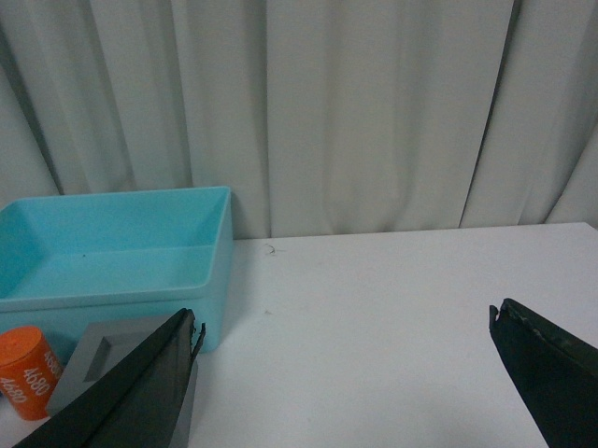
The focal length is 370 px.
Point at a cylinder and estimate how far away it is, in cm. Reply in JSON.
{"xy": [26, 371], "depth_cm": 33.0}
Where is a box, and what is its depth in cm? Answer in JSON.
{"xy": [113, 251], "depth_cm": 59.6}
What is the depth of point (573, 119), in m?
0.547
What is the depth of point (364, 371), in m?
0.402
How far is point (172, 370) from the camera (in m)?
0.085
